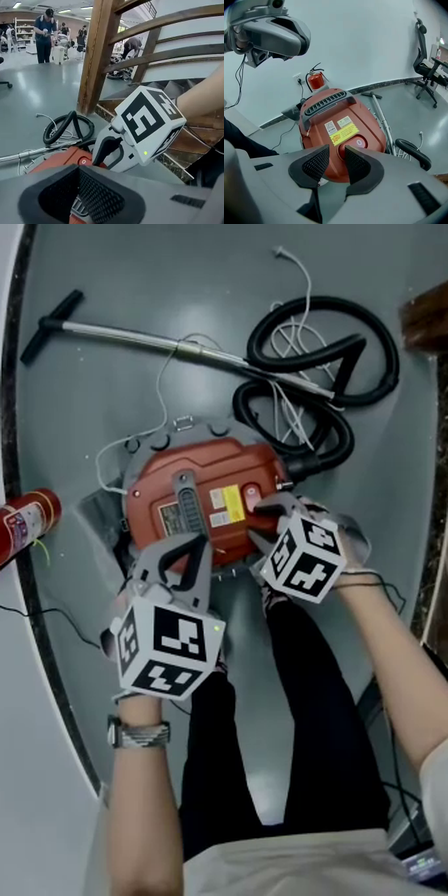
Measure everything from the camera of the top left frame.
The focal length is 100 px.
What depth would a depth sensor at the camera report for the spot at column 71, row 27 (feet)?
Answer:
14.8ft
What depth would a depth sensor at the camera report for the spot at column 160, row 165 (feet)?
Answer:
2.9ft
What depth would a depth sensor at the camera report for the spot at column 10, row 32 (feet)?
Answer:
8.9ft
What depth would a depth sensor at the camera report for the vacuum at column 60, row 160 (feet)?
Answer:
0.7ft
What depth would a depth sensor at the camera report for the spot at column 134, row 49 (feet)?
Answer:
11.3ft
